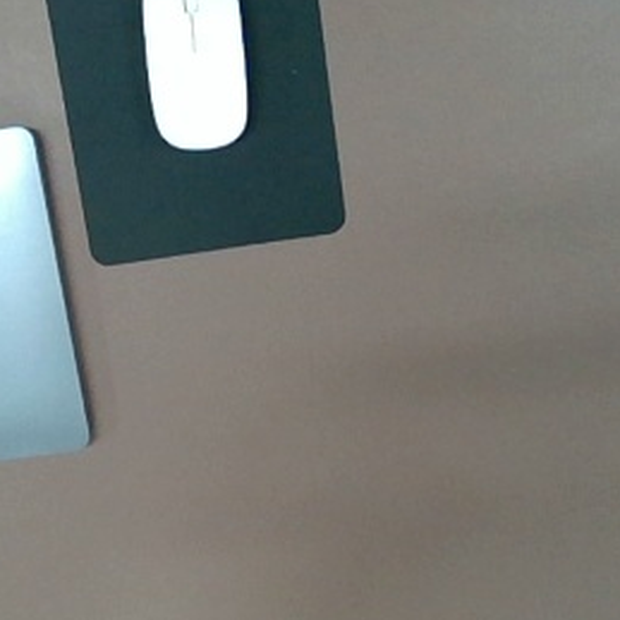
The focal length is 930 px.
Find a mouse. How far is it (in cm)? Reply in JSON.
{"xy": [192, 17], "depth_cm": 54.8}
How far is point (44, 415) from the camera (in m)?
0.614
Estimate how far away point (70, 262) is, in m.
0.598
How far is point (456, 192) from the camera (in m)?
0.585
